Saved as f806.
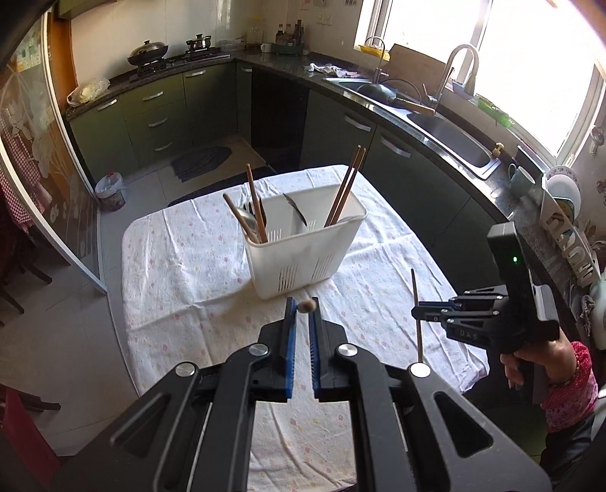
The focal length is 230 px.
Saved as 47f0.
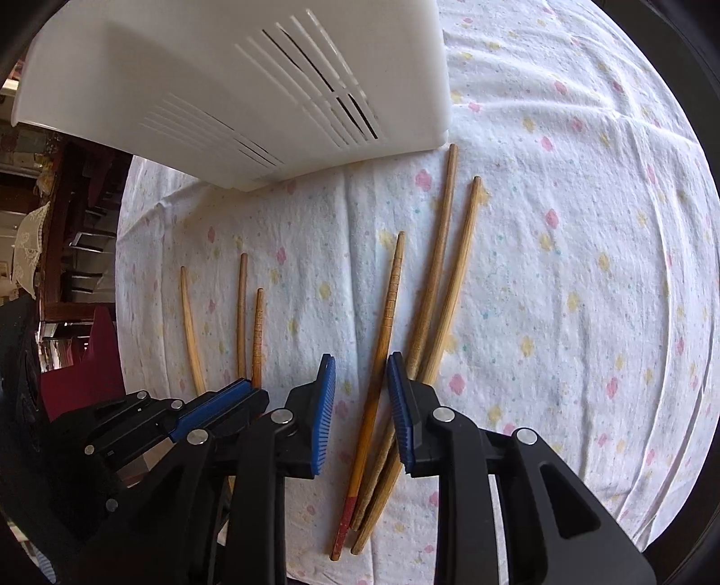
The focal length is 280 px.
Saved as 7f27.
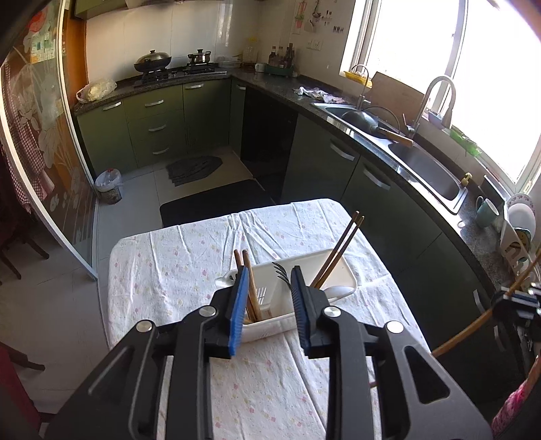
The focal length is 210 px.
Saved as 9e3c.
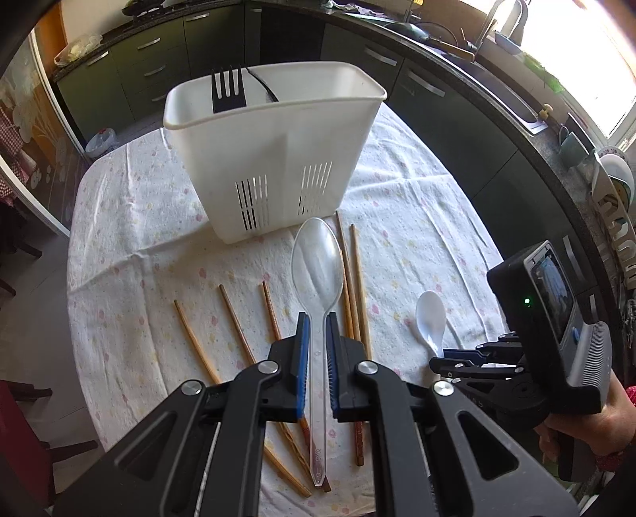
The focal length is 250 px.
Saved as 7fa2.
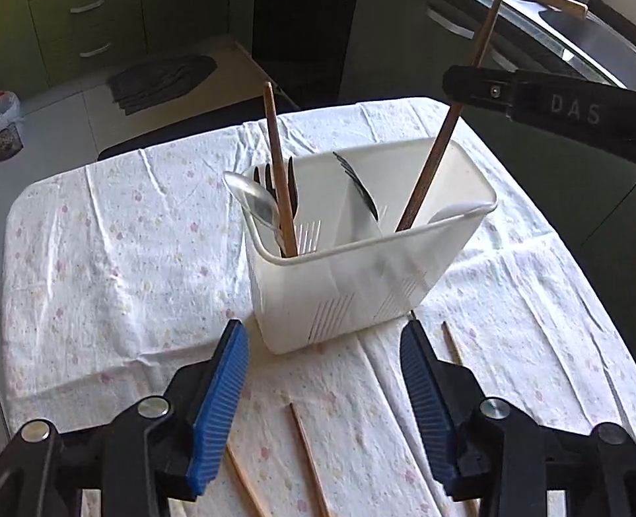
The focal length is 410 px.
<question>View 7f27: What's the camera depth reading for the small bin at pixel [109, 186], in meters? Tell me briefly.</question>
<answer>Somewhere near 1.249m.</answer>
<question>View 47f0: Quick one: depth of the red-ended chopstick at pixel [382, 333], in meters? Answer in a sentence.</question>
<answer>It's about 0.130m away.</answer>
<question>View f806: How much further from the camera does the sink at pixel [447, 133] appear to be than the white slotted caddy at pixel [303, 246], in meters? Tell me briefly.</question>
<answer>Approximately 0.572m.</answer>
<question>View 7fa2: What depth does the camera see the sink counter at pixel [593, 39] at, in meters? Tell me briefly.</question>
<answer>Somewhere near 0.765m.</answer>
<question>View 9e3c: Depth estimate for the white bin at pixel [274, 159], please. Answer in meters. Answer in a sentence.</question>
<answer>I'd estimate 0.159m.</answer>
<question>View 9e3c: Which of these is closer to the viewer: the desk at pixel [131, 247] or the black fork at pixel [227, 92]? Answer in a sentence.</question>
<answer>That would be the black fork.</answer>
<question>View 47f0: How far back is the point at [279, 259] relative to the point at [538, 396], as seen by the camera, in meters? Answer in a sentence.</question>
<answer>Depth difference is 0.047m.</answer>
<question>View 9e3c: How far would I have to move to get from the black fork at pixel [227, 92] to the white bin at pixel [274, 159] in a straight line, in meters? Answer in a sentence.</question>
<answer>My estimate is 0.068m.</answer>
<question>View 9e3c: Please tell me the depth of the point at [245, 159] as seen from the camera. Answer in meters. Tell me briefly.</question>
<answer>Roughly 0.147m.</answer>
